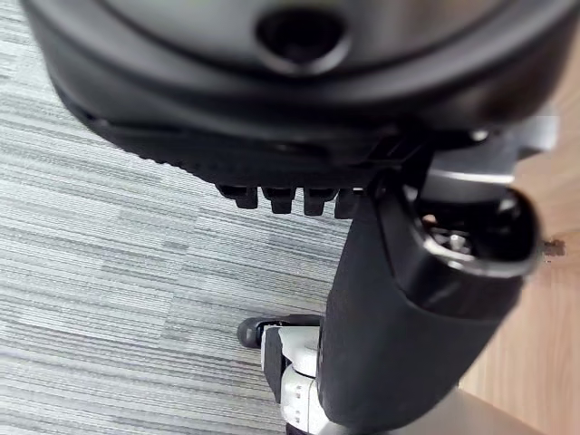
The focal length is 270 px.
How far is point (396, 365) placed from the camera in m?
0.061

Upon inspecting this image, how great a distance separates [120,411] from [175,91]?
61.6 centimetres

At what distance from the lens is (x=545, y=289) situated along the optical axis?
1.737 ft

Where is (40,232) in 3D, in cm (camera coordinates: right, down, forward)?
(-48.4, 0.2, 49.7)

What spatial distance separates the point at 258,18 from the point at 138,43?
17mm

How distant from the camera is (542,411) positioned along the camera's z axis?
0.484m

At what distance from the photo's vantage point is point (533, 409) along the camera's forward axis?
1.589ft

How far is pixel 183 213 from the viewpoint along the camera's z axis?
0.542 metres

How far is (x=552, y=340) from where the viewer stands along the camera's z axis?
1.681ft

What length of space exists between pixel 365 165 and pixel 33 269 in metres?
0.659

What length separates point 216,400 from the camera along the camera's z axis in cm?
48.9

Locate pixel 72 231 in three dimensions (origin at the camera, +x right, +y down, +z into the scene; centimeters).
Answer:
(-42.9, 0.0, 50.5)

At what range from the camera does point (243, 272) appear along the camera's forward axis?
53.7 cm

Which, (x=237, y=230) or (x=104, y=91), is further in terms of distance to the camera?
(x=237, y=230)

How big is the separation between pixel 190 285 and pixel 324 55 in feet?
1.777

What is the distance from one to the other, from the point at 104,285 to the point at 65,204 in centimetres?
17.5

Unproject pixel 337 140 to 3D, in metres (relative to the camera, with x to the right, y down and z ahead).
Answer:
(0.006, -0.016, 0.048)

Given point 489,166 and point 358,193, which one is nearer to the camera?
point 489,166

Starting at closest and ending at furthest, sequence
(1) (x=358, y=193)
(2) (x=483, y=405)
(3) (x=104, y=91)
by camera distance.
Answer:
(3) (x=104, y=91) → (1) (x=358, y=193) → (2) (x=483, y=405)

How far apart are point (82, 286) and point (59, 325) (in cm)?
7.5

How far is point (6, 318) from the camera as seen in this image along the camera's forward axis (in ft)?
1.519

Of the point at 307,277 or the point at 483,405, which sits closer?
the point at 483,405

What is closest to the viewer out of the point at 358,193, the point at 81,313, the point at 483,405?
the point at 358,193
